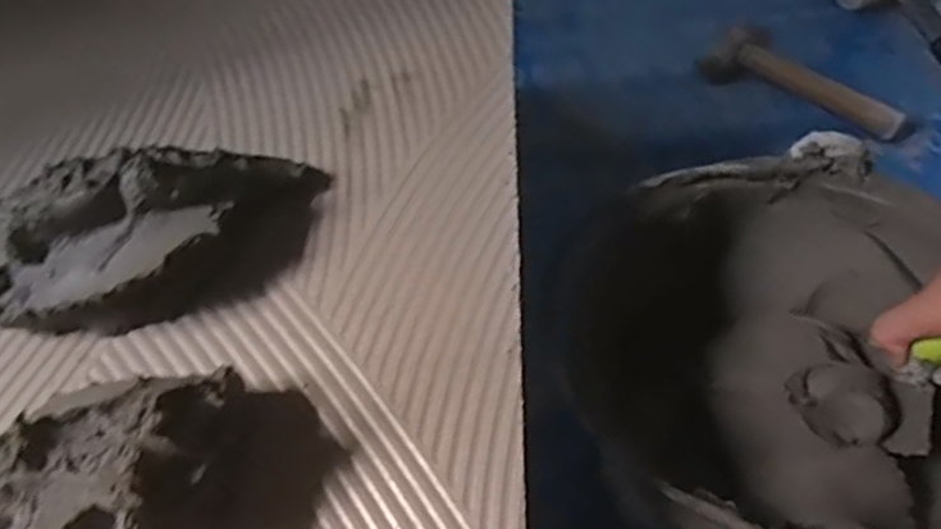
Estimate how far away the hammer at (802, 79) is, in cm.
92.2
